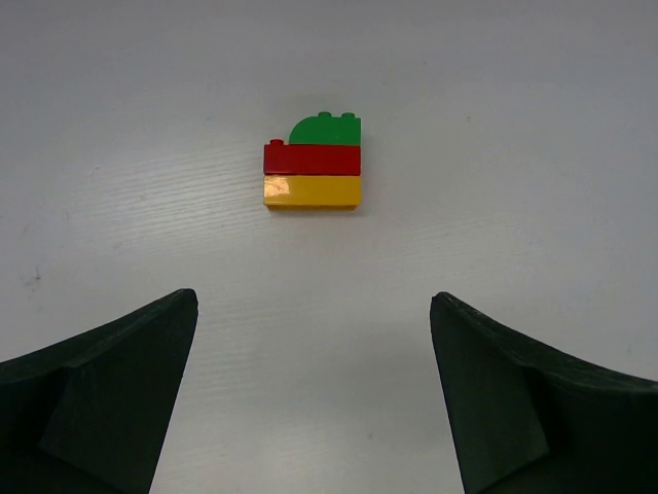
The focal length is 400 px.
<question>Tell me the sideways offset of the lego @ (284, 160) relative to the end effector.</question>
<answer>Something like 2.2 centimetres left.</answer>
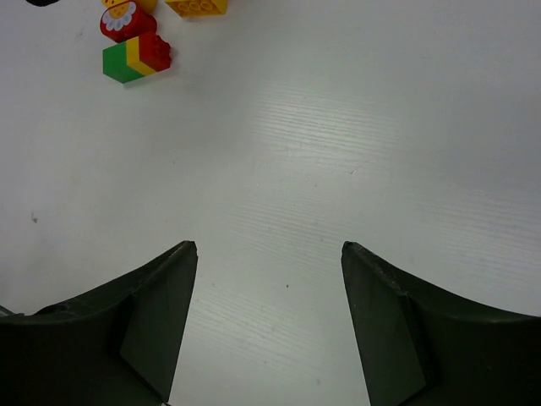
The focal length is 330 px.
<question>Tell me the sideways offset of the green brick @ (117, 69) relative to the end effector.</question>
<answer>Something like 18.2 centimetres left.</answer>
